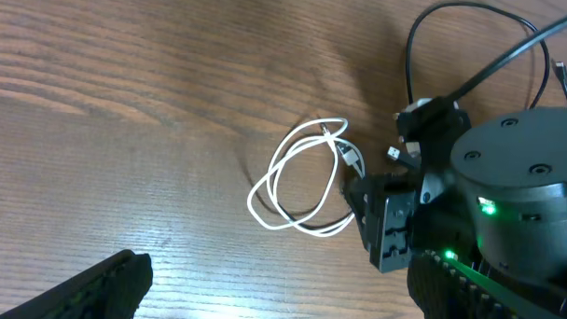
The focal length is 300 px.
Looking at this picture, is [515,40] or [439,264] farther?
[515,40]

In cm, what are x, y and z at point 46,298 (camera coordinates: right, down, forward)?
(-5.1, 3.0, 6.4)

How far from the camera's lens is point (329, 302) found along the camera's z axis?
0.326 m

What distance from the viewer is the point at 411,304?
13.92 inches

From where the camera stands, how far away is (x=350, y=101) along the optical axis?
0.330 metres

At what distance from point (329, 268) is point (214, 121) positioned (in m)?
0.195

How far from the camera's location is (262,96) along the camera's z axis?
0.305 meters

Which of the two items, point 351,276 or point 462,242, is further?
point 351,276

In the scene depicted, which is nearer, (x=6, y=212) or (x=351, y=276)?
(x=6, y=212)

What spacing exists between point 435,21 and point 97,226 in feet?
1.386

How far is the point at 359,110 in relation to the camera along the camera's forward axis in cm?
33.3

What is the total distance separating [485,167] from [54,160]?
1.026ft

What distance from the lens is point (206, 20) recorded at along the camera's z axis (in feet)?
0.951

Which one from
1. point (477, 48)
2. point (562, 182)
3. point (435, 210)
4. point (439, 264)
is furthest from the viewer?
point (477, 48)

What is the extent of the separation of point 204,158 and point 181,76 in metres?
0.080

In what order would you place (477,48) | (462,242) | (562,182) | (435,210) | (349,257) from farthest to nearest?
(477,48) > (349,257) > (435,210) > (462,242) > (562,182)

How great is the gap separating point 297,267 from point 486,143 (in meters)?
0.223

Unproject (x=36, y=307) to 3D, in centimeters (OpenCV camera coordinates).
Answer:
(-5.0, 3.0, 6.1)

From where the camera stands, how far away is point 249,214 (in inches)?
11.90

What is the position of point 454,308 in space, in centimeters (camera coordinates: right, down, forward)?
(4.7, 4.1, 8.2)

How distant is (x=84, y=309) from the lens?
2.83 inches

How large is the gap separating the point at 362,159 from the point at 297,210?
0.297 ft

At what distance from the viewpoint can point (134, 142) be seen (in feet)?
0.899
